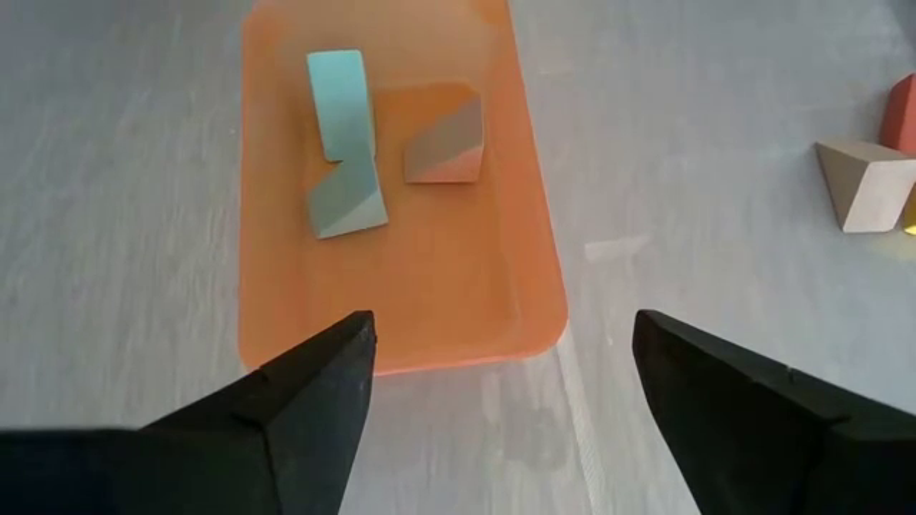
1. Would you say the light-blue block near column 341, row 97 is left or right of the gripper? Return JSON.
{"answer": "left"}
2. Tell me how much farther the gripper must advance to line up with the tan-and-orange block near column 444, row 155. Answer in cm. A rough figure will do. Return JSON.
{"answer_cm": 15}
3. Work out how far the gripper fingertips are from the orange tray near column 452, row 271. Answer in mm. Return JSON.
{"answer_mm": 145}
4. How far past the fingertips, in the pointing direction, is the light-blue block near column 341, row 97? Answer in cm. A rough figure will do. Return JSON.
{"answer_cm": 17}
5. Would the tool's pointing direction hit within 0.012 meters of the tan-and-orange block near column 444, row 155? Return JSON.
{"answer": false}
